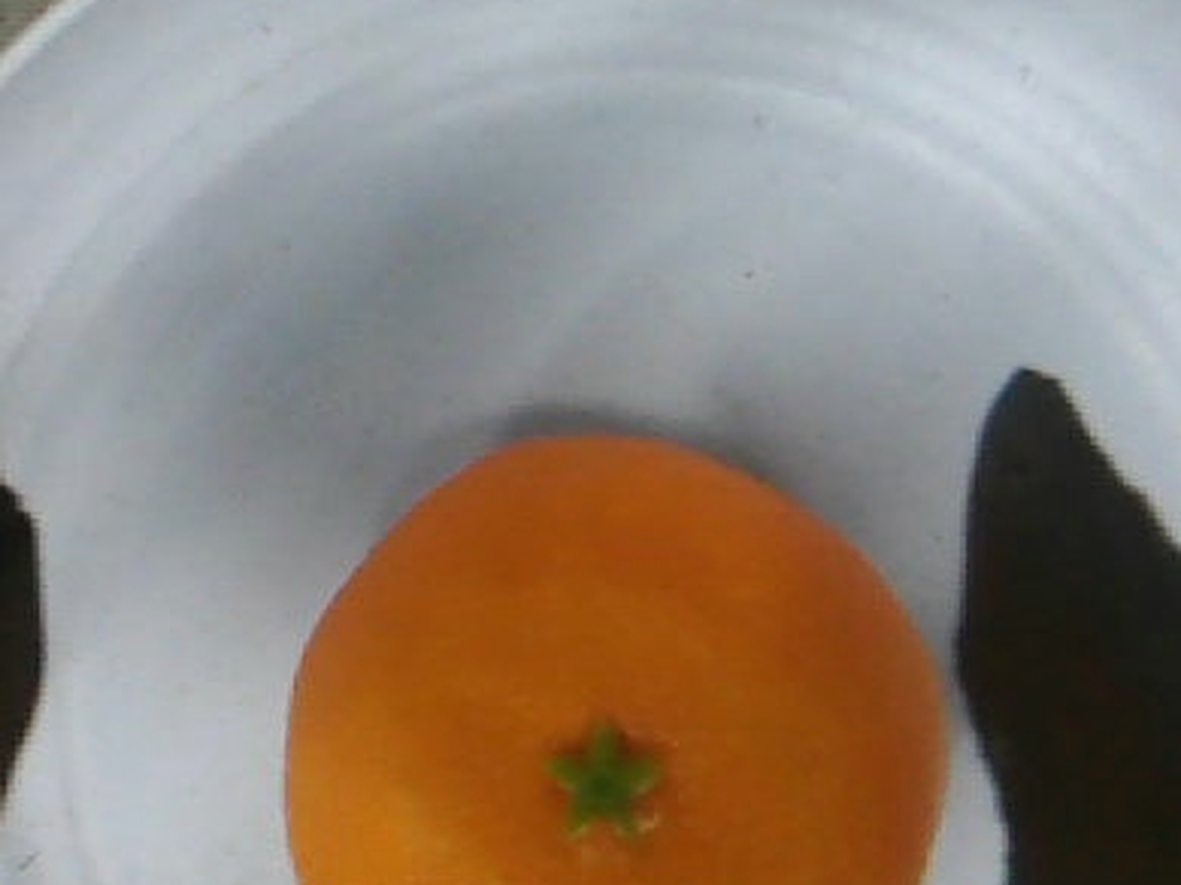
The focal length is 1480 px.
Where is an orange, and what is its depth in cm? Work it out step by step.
Location: (616, 741)
Endpoints: (289, 728), (943, 728)
Size in pixels = 943 - 289 = 654 px
True size ≈ 7.0 cm
Depth = focal length * true size / size in pixels = 1480 * 7.0 / 654 = 15.8 cm
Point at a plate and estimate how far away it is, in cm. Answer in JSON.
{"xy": [731, 119], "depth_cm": 21.7}
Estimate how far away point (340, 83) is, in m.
0.212
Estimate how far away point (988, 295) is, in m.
0.215
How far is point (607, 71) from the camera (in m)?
0.216
